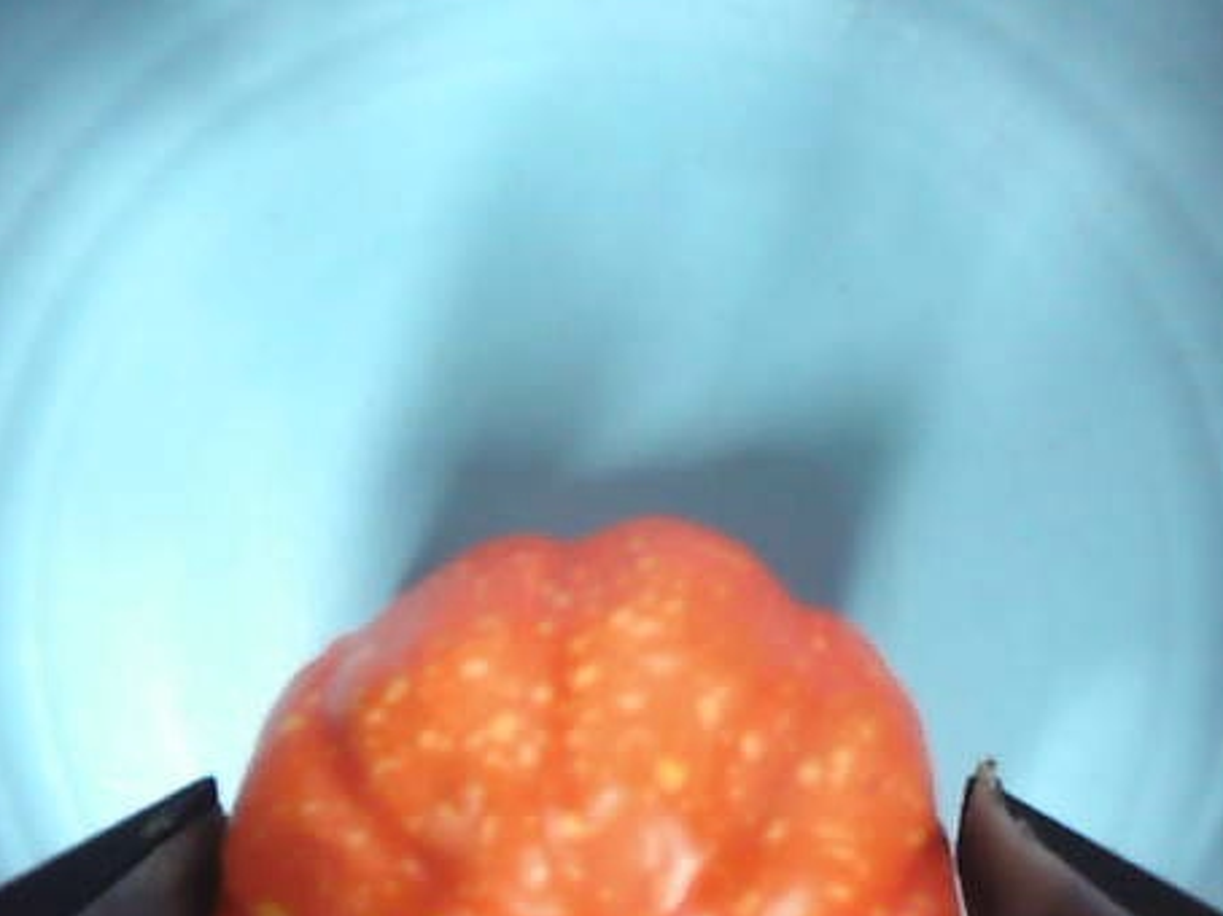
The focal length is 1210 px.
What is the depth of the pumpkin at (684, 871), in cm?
11.7
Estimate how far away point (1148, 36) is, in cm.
13.0
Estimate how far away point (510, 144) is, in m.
0.151
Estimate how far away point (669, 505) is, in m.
0.160
